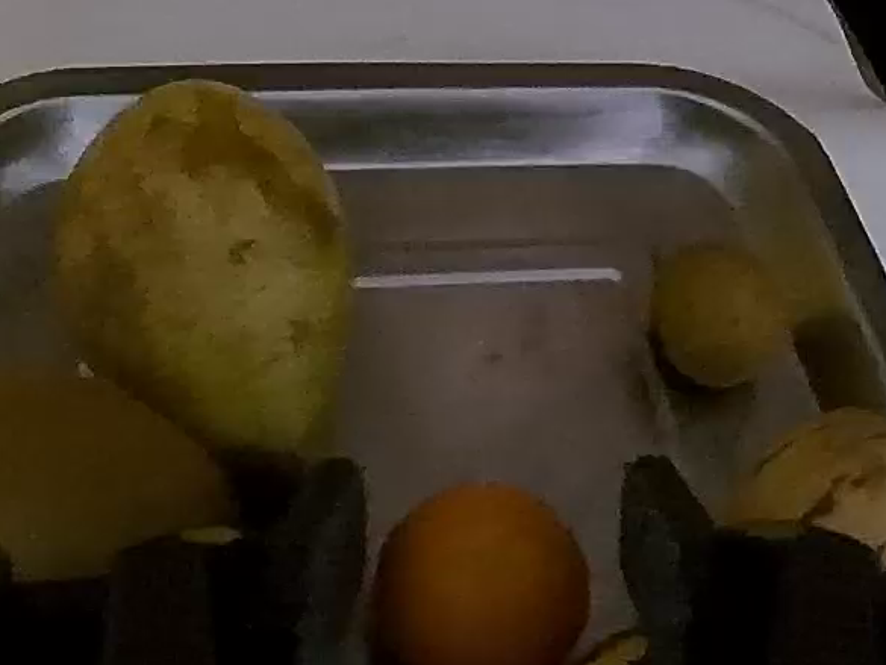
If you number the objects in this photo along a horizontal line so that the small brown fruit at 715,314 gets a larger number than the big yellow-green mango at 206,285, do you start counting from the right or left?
left

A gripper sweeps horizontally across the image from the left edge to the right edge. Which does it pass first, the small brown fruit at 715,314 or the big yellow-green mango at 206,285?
the big yellow-green mango

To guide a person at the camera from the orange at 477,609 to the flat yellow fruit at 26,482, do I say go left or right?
left

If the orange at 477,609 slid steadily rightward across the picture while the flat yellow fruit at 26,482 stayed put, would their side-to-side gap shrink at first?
no

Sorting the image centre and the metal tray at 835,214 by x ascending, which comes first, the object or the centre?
the centre

